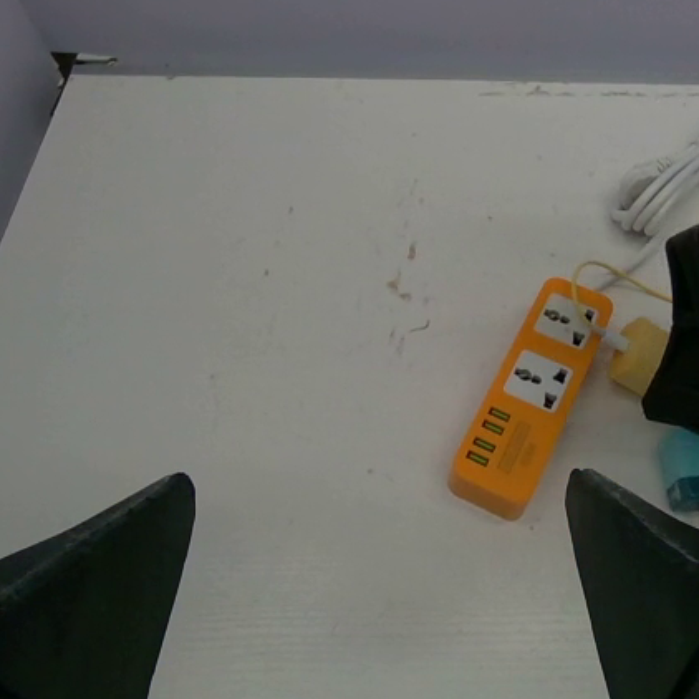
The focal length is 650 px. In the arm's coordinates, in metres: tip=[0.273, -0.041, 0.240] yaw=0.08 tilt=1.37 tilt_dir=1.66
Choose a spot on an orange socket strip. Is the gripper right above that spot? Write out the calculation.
Orange socket strip: at (512, 436)
Going straight down, the gripper lands at: (399, 635)
Error right in the picture ≈ 0.064 m
Error up in the picture ≈ 0.103 m
Picture right, in the arm's axes = (cos(yaw), sin(yaw)) = (cos(0.08), sin(0.08)) = (0.997, 0.080)
Picture up, in the arm's axes = (-sin(yaw), cos(yaw)) = (-0.080, 0.997)
Move = error right * picture right + error up * picture up = 0.064 * (0.997, 0.080) + 0.103 * (-0.080, 0.997) = (0.056, 0.108) m
New position = tip + move = (0.273, -0.041) + (0.056, 0.108) = (0.329, 0.067) m
Distance to move = sqrt(0.056^2 + 0.108^2) = 0.122 m
Lined up (within 0.02 m)? 0.122 >= 0.02, so no
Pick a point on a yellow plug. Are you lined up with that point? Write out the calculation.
Yellow plug: at (633, 368)
Going straight down, the gripper lands at: (399, 635)
Error right in the picture ≈ 0.143 m
Error up in the picture ≈ 0.150 m
Picture right, in the arm's axes = (cos(yaw), sin(yaw)) = (cos(0.08), sin(0.08)) = (0.997, 0.080)
Picture up, in the arm's axes = (-sin(yaw), cos(yaw)) = (-0.080, 0.997)
Move = error right * picture right + error up * picture up = 0.143 * (0.997, 0.080) + 0.150 * (-0.080, 0.997) = (0.131, 0.161) m
New position = tip + move = (0.273, -0.041) + (0.131, 0.161) = (0.404, 0.120) m
Distance to move = sqrt(0.131^2 + 0.161^2) = 0.208 m
Lined up (within 0.02 m)? 0.208 >= 0.02, so no
